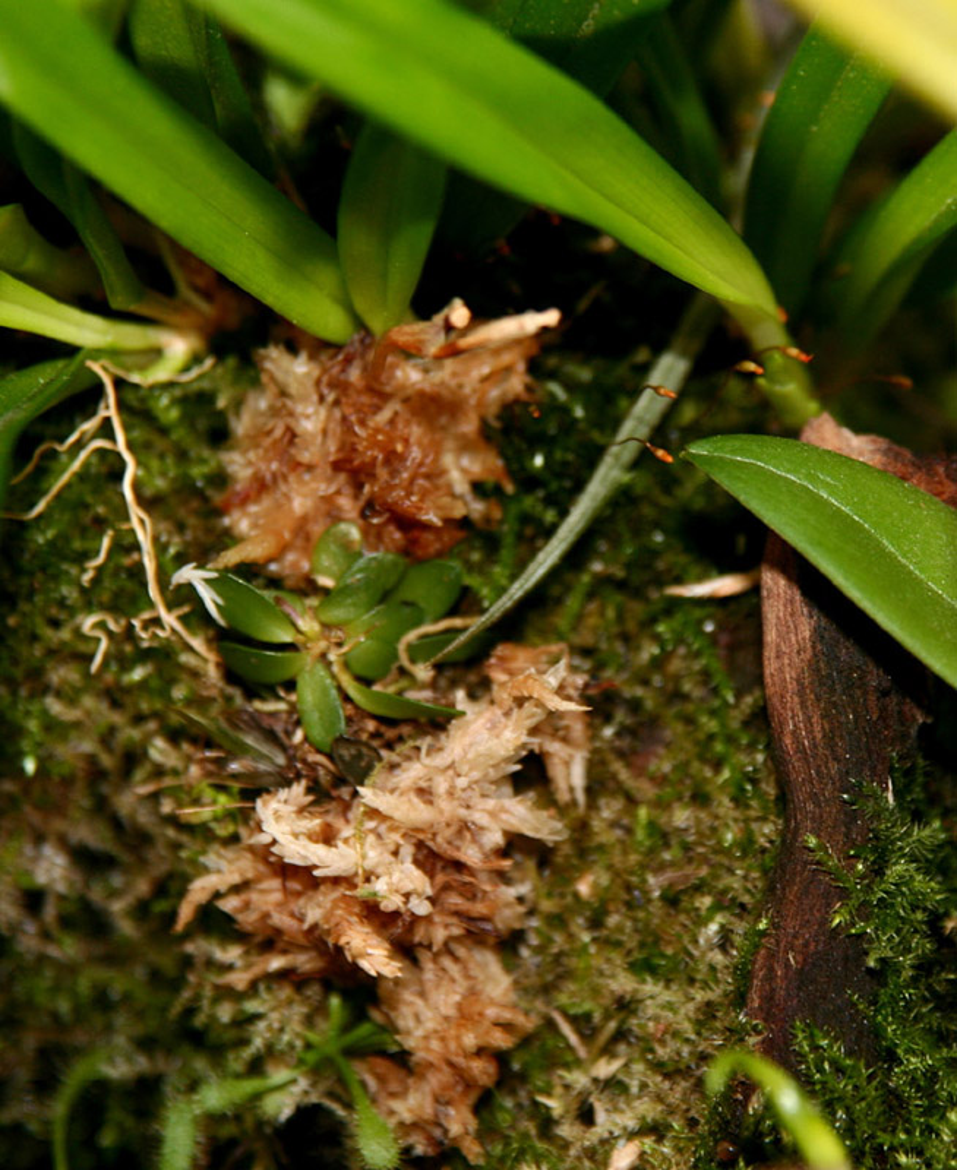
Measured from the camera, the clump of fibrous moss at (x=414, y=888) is 0.15 m away.
